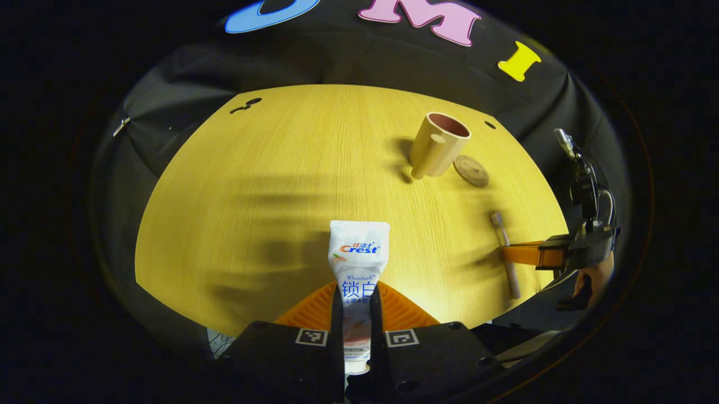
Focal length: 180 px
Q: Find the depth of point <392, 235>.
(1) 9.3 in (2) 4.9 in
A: 1
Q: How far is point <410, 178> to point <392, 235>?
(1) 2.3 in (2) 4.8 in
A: 2
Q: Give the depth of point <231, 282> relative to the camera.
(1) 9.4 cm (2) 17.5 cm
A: 2
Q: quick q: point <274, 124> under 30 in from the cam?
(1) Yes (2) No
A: 1
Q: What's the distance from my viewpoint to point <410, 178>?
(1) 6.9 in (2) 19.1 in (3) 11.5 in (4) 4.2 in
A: 3
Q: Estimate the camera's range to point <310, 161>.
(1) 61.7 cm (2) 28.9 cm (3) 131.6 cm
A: 2
